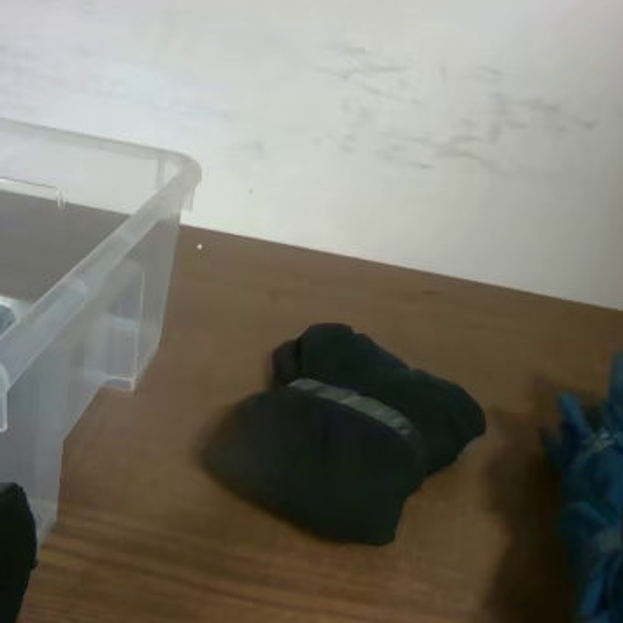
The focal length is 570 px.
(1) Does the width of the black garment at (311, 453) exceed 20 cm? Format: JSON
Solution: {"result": false}
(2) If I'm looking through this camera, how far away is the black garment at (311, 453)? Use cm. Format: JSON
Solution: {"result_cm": 29.8}
